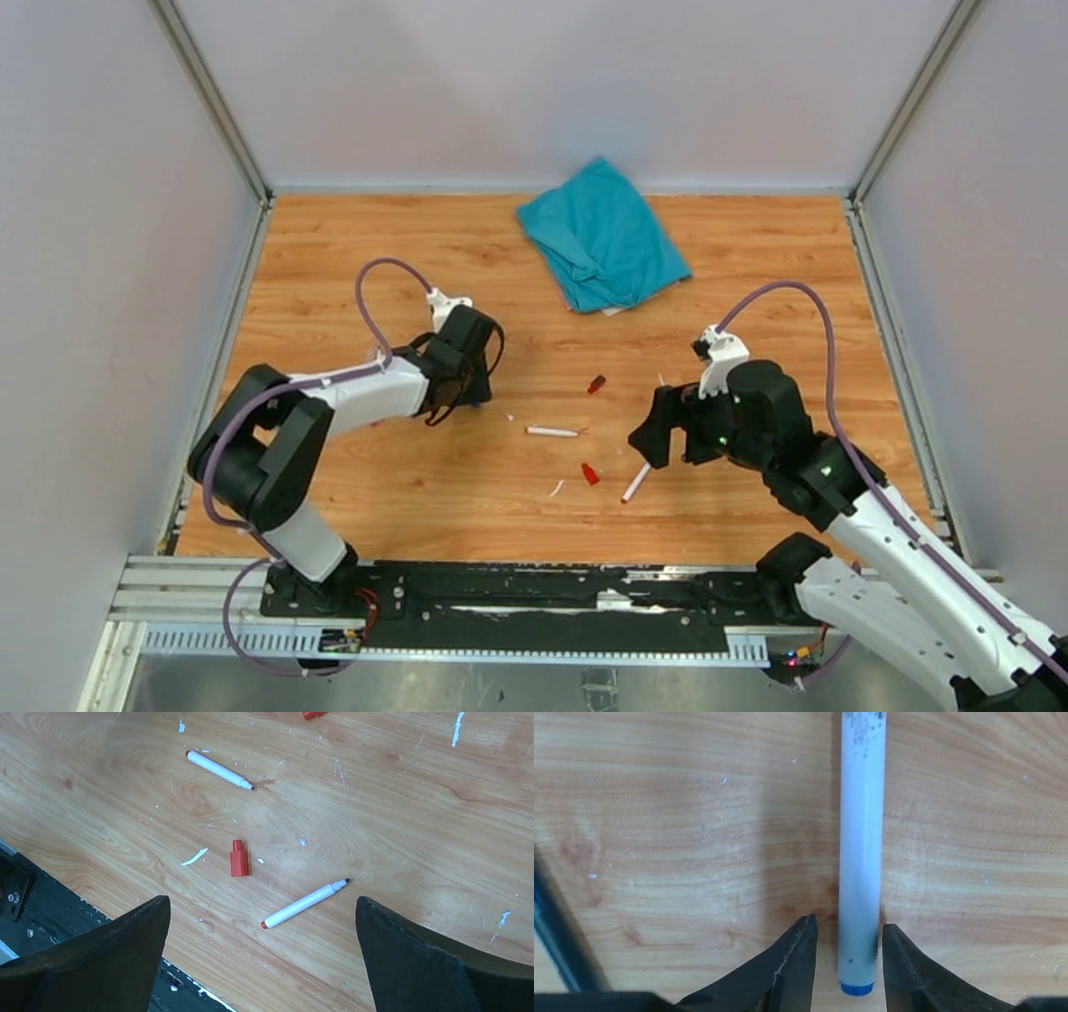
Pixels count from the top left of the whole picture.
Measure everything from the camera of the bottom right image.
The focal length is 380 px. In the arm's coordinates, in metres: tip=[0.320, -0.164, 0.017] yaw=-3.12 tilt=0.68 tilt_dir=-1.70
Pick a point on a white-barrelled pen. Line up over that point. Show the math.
White-barrelled pen: pixel (862, 818)
Going straight down, the gripper lands at: (847, 927)
Error right in the picture: about 0.003 m
Error up in the picture: about 0.042 m
Picture right, in the arm's axes = (cos(yaw), sin(yaw)) = (cos(-3.12), sin(-3.12)) = (-1.000, -0.022)
Picture up, in the arm's axes = (-sin(yaw), cos(yaw)) = (0.022, -1.000)
Move = error right * picture right + error up * picture up = 0.003 * (-1.000, -0.022) + 0.042 * (0.022, -1.000) = (-0.002, -0.042) m
Target = tip + move = (0.320, -0.164) + (-0.002, -0.042) = (0.318, -0.206) m
Distance to move = sqrt((-0.002)^2 + (-0.042)^2) = 0.042 m
Lined up already (within 0.02 m)? 0.042 >= 0.02, so no
